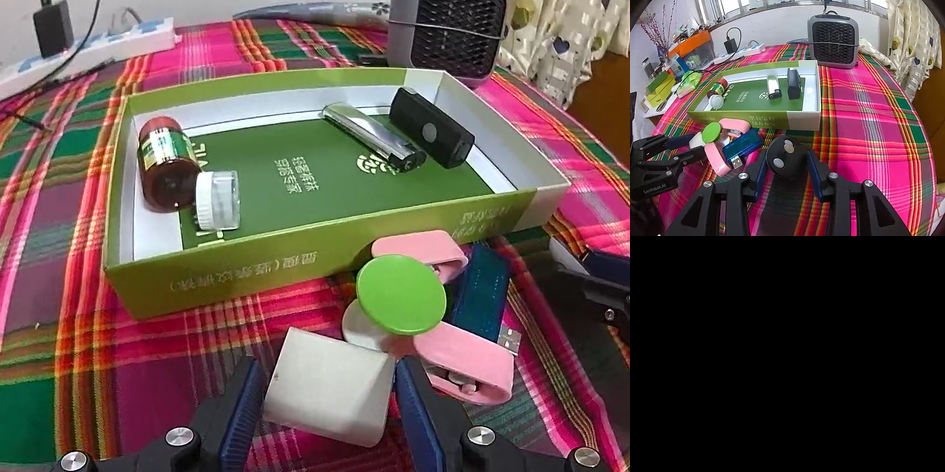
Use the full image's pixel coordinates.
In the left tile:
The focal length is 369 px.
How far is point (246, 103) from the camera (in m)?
0.226
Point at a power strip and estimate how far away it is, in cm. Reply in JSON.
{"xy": [82, 53], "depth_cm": 29.4}
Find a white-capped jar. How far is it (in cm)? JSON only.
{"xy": [217, 201], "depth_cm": 15.3}
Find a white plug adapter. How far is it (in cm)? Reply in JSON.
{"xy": [330, 393], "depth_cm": 11.3}
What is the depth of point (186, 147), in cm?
16.7
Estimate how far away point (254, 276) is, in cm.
14.4
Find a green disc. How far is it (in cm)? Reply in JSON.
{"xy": [400, 293], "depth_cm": 12.7}
